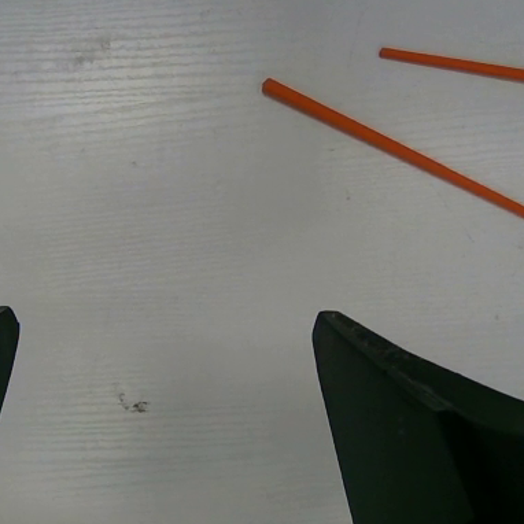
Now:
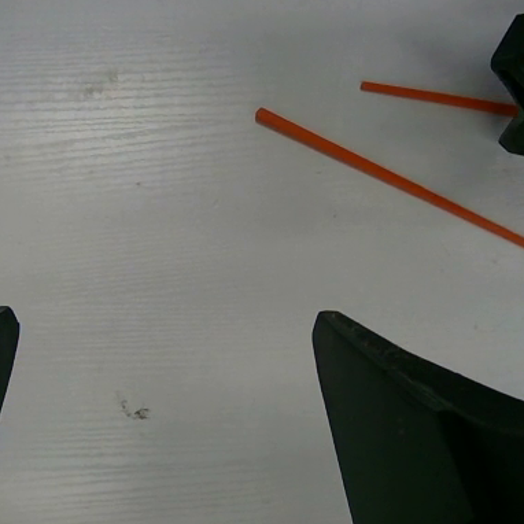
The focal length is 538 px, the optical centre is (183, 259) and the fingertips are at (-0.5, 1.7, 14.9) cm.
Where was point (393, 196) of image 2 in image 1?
[412, 176]
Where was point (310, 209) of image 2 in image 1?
[321, 190]
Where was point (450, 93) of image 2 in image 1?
[480, 61]
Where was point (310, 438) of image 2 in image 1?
[316, 432]
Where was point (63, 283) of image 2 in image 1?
[56, 270]
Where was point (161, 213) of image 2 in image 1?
[159, 195]
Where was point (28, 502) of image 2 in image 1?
[23, 495]
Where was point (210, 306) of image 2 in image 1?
[212, 295]
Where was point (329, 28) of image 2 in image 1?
out of view
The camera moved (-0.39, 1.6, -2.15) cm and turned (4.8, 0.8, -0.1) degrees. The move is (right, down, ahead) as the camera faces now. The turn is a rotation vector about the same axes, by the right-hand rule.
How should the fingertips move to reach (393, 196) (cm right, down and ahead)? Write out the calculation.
In image 1: (412, 176)
Lens distortion: small
Without the rotation = (412, 176) rotated by (-4.8, -0.8, 0.1) degrees = (401, 222)
Shift in y = 222 − 196 = 26 px
Pixels from centre = 222 − 259 = -37 px
Depth = (focal length × move down − pixels from centre × move ahead) / shift = (538 × 1.6 − (-37) × (-2.15)) / 26 = (860.8 − 79.55) / 26 = 781.25 / 26 = 30.0 cm
Right of the camera = (x − centre x) × depth / focal length = (393 − 183) × 30.0 / 538 = 11.7 cm
Down from the camera = (y − centre y) × depth / focal length = (196 − 259) × 30.0 / 538 = -3.5 cm
From the fingertips = (right, down, depth) − fingertips = (11.7, -3.5, 30.0) − (-0.5, 1.7, 14.9) = (12.2, -5.2, 15.1) cm
Between the fingers? no
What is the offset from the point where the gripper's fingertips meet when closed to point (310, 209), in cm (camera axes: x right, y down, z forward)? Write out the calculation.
In image 1: (321, 190)
Lens distortion: small
Without the rotation = (321, 190) rotated by (-4.8, -0.8, 0.1) degrees = (312, 236)
Shift in y = 236 − 209 = 27 px
Pixels from centre = 236 − 259 = -23 px
Depth = (focal length × move down − pixels from centre × move ahead) / shift = (538 × 1.6 − (-23) × (-2.15)) / 27 = (860.8 − 49.45) / 27 = 811.35 / 27 = 30.1 cm
Right of the camera = (x − centre x) × depth / focal length = (310 − 183) × 30.1 / 538 = 7.1 cm
Down from the camera = (y − centre y) × depth / focal length = (209 − 259) × 30.1 / 538 = -2.8 cm
From the fingertips = (right, down, depth) − fingertips = (7.1, -2.8, 30.1) − (-0.5, 1.7, 14.9) = (7.6, -4.5, 15.2) cm
Between the fingers? no
